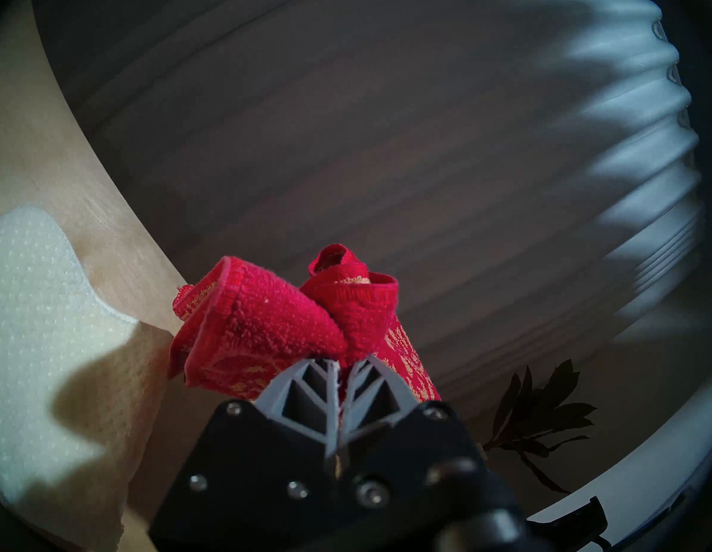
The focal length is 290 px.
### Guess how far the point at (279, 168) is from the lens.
~81.4 centimeters

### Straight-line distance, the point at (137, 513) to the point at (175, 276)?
~26.8 centimeters

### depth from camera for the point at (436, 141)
~84.9 centimeters

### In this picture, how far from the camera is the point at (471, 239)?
~99.3 centimeters

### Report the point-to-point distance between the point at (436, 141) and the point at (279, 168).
~48.0 centimeters

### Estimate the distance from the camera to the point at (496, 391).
~133.0 centimeters

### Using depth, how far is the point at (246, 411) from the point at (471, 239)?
~102.7 centimeters

